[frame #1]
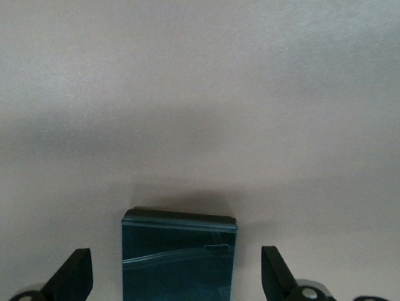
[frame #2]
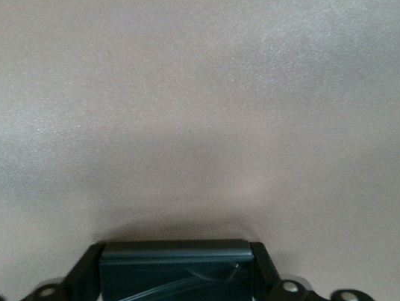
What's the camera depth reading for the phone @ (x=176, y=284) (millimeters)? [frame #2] about 135 mm
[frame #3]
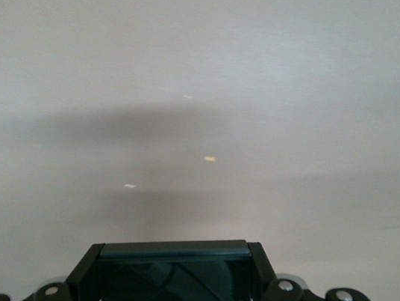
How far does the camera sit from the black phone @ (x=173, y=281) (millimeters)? about 137 mm
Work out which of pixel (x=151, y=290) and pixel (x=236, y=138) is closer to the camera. pixel (x=151, y=290)
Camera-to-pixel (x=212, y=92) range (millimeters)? about 269 mm
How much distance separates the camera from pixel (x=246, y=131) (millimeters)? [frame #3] about 275 mm
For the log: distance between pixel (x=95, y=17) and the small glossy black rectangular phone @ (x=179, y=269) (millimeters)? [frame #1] about 162 mm
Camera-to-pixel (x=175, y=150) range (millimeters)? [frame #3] about 279 mm
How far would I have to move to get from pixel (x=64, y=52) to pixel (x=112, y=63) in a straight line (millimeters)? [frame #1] about 30 mm
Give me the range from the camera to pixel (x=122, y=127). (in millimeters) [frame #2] about 140 mm
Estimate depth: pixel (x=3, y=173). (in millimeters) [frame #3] about 284 mm
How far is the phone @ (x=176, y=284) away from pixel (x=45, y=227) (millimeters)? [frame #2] about 74 mm
